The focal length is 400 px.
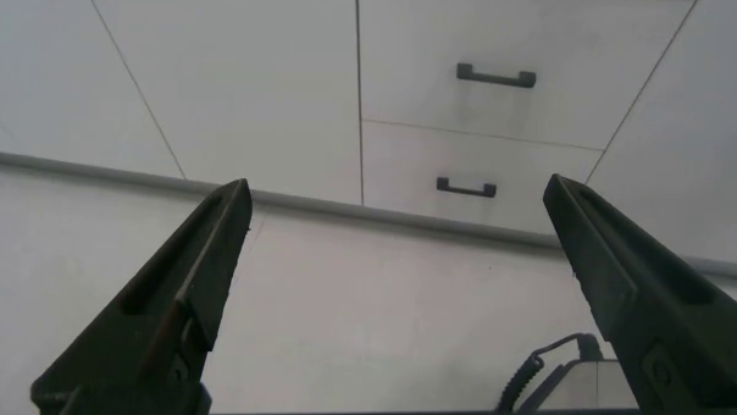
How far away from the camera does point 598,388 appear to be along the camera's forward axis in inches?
17.79

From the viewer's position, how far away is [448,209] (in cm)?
73.8

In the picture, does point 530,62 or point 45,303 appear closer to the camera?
point 530,62

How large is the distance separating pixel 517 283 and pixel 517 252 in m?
0.076

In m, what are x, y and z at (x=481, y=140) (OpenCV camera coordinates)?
(0.170, -0.100, 0.600)

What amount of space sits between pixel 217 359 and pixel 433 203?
0.470m

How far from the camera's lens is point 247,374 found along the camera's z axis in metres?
0.675

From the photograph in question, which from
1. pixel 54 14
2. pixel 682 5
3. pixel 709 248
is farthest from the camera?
pixel 709 248

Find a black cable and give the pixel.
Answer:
[527,369]

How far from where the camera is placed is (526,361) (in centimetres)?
66.1

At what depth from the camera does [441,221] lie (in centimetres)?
84.6

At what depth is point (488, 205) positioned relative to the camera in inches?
28.06

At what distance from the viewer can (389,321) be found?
74.0cm

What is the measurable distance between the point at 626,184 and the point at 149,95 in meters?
0.777

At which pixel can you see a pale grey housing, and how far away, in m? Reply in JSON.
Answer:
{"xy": [593, 393], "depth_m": 0.451}

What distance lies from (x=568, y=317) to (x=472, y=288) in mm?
184

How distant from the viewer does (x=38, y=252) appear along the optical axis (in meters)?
0.828

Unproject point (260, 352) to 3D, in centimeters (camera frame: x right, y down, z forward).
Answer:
(-18.9, 25.4, 69.9)
